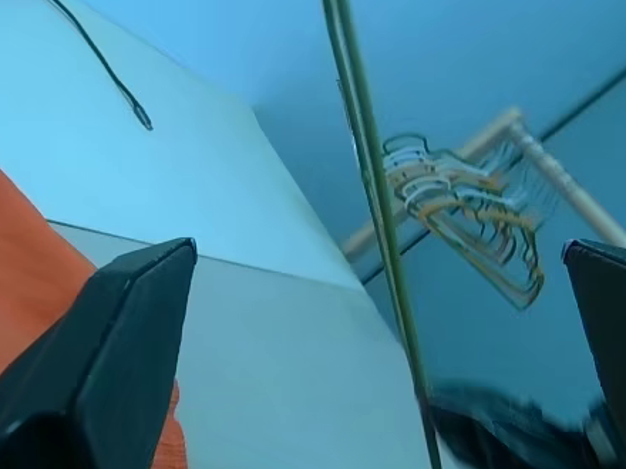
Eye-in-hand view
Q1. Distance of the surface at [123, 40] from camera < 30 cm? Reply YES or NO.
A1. NO

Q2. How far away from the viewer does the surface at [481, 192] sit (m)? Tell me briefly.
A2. The depth of the surface at [481, 192] is 0.793 m.

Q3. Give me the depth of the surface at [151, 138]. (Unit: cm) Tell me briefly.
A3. The camera is separated from the surface at [151, 138] by 56.9 cm.

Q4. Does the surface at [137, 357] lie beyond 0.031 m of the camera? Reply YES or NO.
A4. YES

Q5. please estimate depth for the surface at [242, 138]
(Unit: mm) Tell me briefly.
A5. The range from the camera to the surface at [242, 138] is 837 mm.

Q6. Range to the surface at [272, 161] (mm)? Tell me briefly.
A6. The z-distance from the camera to the surface at [272, 161] is 886 mm.

